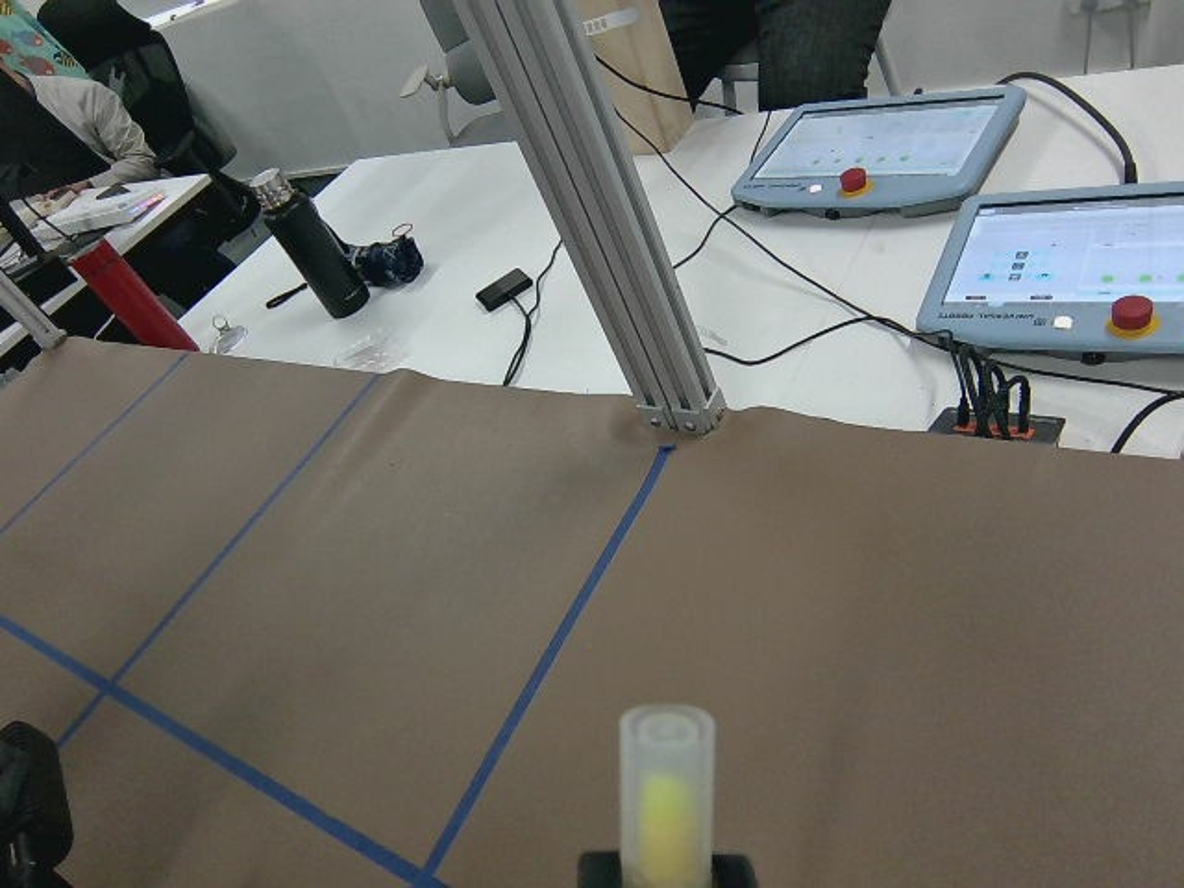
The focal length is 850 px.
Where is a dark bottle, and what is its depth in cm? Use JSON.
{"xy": [293, 221], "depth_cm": 119.9}
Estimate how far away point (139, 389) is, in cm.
115.0
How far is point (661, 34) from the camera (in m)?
1.230
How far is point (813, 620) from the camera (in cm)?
53.3
